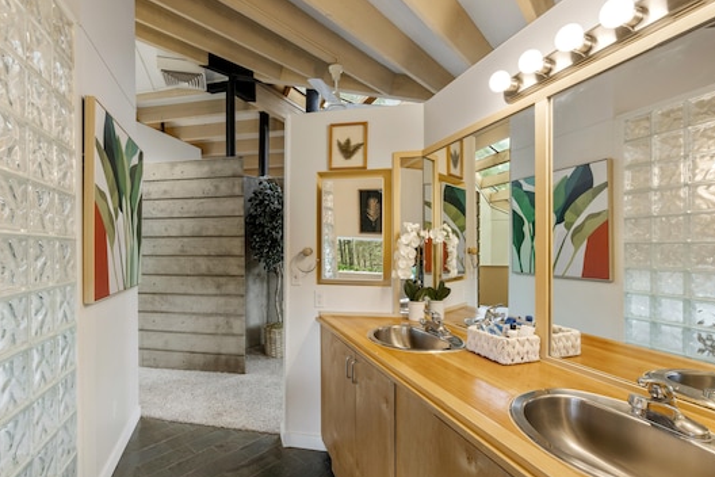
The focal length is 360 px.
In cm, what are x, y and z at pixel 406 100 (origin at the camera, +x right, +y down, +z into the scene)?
(49, -138, 367)

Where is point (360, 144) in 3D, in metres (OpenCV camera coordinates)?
(0.02, -0.63, 2.43)

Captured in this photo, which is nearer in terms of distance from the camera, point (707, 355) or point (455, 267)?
point (707, 355)

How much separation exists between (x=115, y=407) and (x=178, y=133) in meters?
4.44

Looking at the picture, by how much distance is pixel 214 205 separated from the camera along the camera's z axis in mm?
3854

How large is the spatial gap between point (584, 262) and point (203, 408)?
2921mm

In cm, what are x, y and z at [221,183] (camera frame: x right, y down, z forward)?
(-147, -59, 385)

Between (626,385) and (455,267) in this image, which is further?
(455,267)

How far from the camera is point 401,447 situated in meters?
1.25

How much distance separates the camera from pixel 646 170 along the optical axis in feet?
3.81

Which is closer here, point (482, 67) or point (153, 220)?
point (482, 67)

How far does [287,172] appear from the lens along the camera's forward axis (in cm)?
251

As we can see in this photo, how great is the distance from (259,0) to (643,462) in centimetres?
291

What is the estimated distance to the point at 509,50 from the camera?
1.70 metres

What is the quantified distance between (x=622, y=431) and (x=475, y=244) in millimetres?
1083

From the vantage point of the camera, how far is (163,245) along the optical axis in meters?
3.89

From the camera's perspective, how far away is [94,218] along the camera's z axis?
1.63m

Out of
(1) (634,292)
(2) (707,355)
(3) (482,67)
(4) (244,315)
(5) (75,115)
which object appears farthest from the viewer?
(4) (244,315)

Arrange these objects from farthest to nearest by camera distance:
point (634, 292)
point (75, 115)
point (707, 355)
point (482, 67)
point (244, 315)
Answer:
1. point (244, 315)
2. point (482, 67)
3. point (75, 115)
4. point (634, 292)
5. point (707, 355)

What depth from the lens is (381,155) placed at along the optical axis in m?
2.43

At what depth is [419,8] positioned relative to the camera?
2001mm

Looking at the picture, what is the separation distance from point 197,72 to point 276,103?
1.10 metres

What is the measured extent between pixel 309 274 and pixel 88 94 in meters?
1.54
